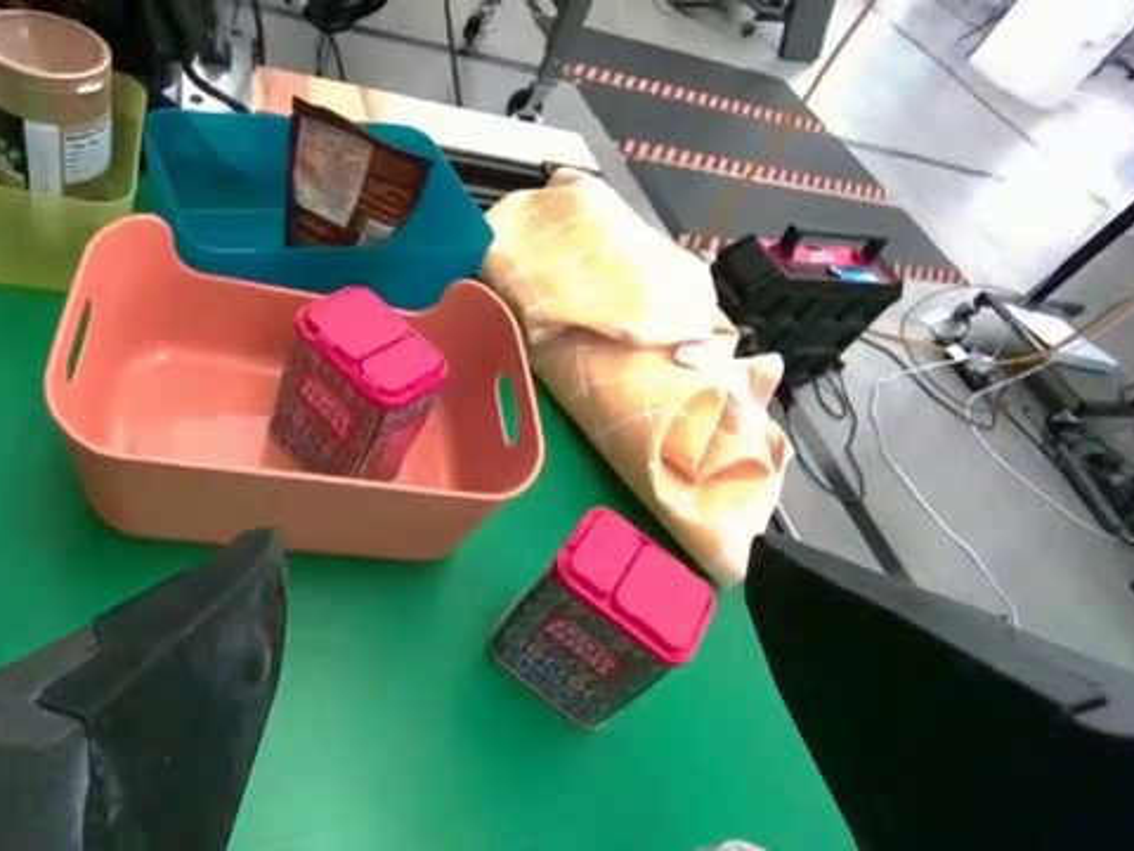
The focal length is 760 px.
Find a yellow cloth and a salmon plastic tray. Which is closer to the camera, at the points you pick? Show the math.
Yellow cloth: at (610, 294), depth: about 48.1 cm
Salmon plastic tray: at (173, 334), depth: about 40.1 cm
Comparison: 40.1 < 48.1
Closer: salmon plastic tray
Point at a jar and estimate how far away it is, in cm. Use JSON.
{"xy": [43, 57], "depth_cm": 36.3}
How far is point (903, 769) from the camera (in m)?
0.074
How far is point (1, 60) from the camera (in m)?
0.339
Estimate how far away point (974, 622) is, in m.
0.074
